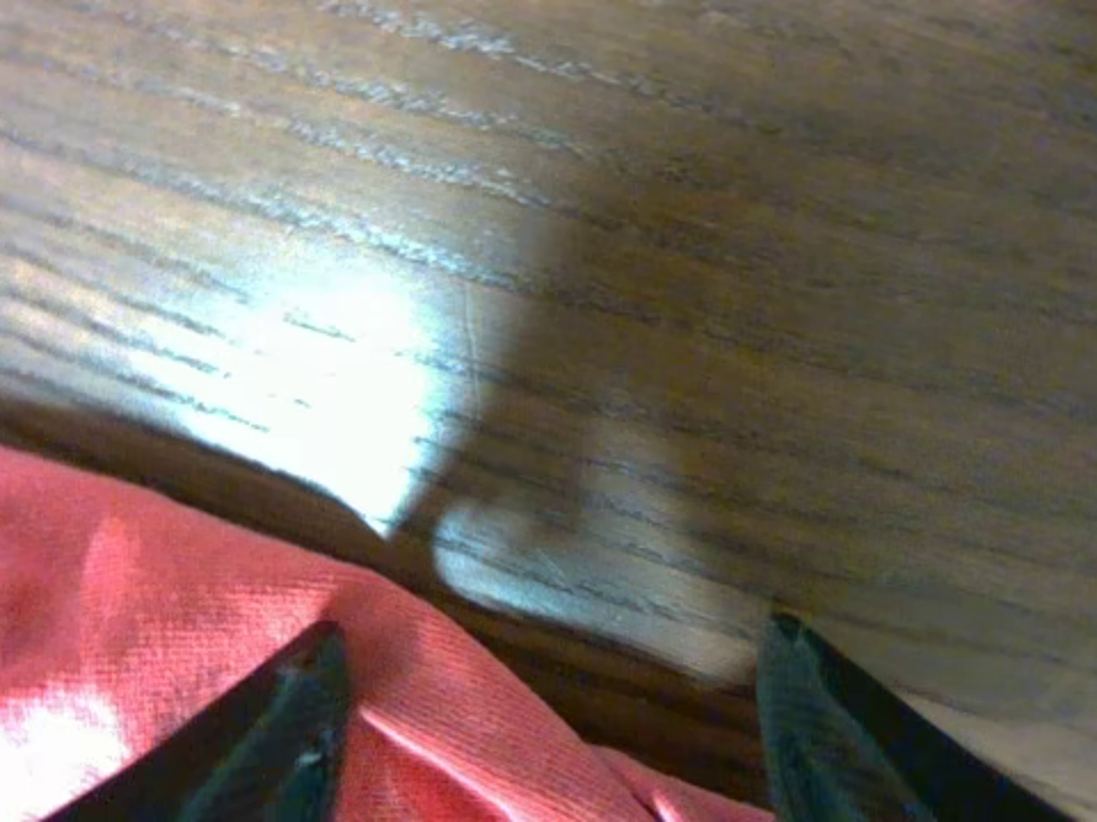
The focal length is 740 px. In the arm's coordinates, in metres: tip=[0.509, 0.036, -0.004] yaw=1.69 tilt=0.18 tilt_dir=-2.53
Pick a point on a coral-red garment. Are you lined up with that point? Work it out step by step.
Coral-red garment: at (55, 608)
Spot straight below the gripper: (552, 645)
Offset right in the image ≈ -0.064 m
Offset up in the image ≈ 0.008 m
Image right, in the arm's axes = (cos(yaw), sin(yaw)) = (cos(1.69), sin(1.69)) = (-0.119, 0.993)
Image up, in the arm's axes = (-sin(yaw), cos(yaw)) = (-0.993, -0.119)
Move = offset right × image right + offset up × image up = -0.064 × (-0.119, 0.993) + 0.008 × (-0.993, -0.119) = (0.000, -0.065) m
New position = tip + move = (0.509, 0.036) + (0.000, -0.065) = (0.509, -0.029) m
Length of the move = √(0.000² + (-0.065)²) = 0.065 m
Lined up (within 0.02 m)? 0.065 ≥ 0.02, so no
